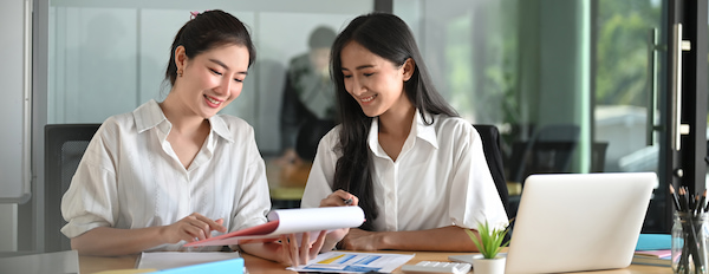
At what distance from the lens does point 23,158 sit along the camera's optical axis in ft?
9.96

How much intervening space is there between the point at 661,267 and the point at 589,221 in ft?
0.89

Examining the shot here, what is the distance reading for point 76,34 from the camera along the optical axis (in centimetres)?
312

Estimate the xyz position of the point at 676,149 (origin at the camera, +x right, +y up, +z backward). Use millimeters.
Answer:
(1678, -65, -3615)

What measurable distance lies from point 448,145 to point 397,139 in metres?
0.16

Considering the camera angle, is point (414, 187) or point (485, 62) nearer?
point (414, 187)

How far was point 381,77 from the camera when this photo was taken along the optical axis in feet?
6.44

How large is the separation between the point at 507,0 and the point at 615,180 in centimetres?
238

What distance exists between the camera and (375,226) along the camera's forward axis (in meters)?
2.02

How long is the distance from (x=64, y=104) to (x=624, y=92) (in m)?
2.83

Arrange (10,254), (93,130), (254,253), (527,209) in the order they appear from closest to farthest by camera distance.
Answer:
(527,209)
(254,253)
(93,130)
(10,254)

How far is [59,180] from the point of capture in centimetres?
198

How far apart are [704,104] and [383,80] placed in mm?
2375

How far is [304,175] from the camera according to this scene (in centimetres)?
338

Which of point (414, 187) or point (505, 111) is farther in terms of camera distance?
point (505, 111)

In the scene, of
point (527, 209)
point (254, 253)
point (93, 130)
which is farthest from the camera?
point (93, 130)

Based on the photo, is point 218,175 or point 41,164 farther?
point 41,164

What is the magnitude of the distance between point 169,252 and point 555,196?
0.91 metres

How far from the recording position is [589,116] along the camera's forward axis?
3744 millimetres

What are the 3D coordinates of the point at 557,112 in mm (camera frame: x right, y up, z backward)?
(1080, 129, -3697)

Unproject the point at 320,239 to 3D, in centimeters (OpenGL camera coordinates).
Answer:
(-8, -23, -156)

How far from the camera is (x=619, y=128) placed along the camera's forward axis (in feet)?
12.4

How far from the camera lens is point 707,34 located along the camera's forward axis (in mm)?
3572
